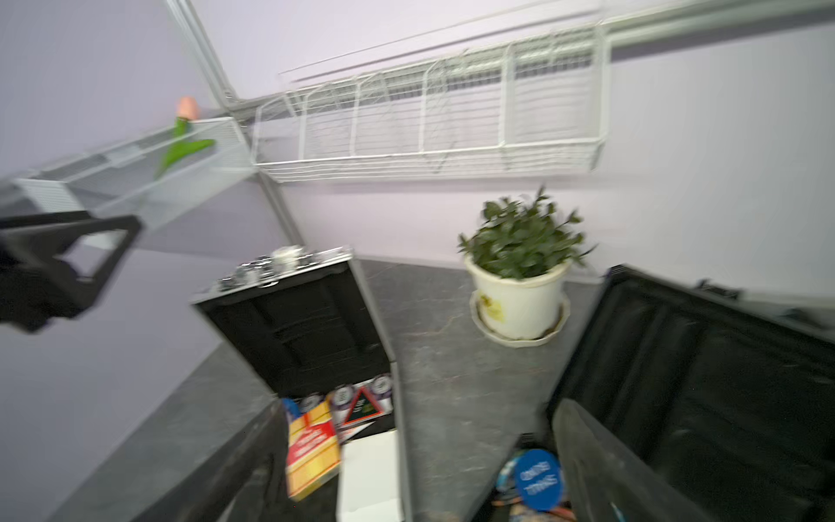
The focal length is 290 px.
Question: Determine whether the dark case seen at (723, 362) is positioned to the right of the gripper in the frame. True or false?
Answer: True

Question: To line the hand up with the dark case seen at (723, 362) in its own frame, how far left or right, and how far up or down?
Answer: Right by 31.3 centimeters, then down by 14.2 centimeters

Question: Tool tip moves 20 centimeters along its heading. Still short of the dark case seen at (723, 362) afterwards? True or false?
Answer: False

